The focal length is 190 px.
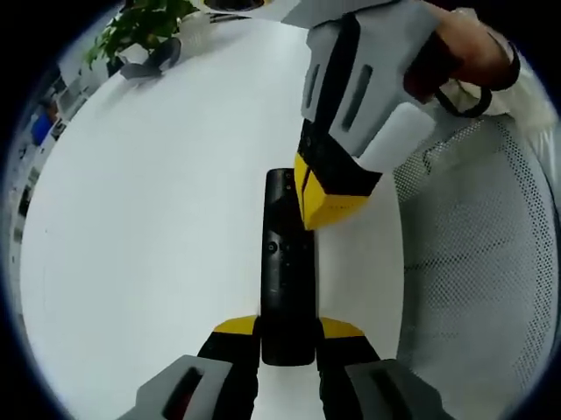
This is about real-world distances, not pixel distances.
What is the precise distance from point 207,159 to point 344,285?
0.169m

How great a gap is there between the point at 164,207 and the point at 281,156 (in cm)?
12.2

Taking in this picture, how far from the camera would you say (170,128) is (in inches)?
7.00

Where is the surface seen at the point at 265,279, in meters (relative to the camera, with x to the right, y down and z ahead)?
(-0.016, 0.035, 0.115)

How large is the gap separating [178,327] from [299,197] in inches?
5.44

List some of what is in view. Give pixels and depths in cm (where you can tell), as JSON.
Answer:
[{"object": "potted plant", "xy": [140, 26]}, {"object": "long black remote control", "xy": [285, 280], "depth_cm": 11.4}, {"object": "white table", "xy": [149, 219], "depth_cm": 13.9}, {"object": "white mesh chair", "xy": [482, 262]}]

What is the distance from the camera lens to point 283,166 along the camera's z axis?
16.5 centimetres

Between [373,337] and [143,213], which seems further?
[143,213]

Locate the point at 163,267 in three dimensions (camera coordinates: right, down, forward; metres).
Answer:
(-0.106, 0.035, 0.127)

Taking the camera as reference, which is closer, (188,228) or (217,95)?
(188,228)

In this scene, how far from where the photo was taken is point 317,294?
13.0 cm

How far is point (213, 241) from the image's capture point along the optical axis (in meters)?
0.138

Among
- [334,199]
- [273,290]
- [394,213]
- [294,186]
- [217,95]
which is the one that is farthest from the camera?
[217,95]

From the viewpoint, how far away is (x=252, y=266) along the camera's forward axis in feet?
0.441

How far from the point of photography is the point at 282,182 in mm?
133

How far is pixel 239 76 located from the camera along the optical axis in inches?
8.84

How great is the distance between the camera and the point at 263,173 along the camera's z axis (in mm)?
161

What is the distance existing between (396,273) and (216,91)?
1.055 feet
